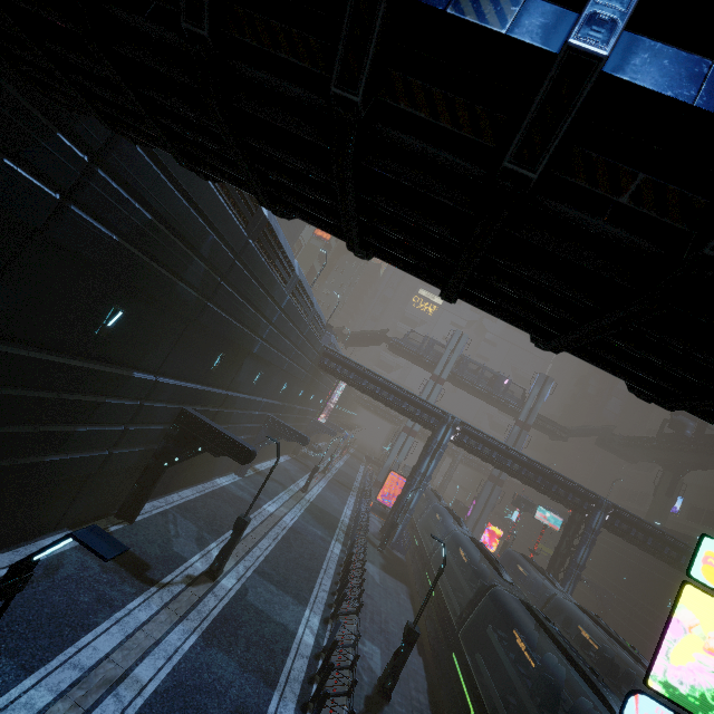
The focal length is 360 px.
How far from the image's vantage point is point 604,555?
144 feet

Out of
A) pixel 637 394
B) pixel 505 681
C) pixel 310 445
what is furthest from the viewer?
pixel 310 445

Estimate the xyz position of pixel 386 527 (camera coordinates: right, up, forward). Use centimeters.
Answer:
(252, -1451, 3045)

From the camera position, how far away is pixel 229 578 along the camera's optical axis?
47.4 feet

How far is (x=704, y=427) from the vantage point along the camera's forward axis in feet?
132

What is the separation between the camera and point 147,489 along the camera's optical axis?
14.5 meters

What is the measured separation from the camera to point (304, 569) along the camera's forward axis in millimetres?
18391

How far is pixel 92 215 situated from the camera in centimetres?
780

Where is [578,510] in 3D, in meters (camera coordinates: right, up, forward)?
(18.13, -12.56, 29.23)

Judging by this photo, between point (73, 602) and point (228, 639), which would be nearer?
point (73, 602)

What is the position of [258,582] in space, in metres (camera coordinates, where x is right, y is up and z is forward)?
(-4.20, -9.62, 15.20)

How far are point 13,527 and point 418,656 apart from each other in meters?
16.8

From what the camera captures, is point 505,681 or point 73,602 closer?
point 73,602

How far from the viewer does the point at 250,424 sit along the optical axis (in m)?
24.3

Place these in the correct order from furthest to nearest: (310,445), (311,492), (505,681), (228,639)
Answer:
(310,445) → (311,492) → (505,681) → (228,639)

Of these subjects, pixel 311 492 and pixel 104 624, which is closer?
pixel 104 624

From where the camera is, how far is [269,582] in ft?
51.3

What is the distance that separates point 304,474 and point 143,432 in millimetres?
25801

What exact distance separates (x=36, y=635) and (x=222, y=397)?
34.5 feet

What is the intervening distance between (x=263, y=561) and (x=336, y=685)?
687 centimetres

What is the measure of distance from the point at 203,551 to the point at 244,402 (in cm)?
809

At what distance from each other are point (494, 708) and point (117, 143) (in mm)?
19326

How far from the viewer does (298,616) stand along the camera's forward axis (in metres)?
14.5
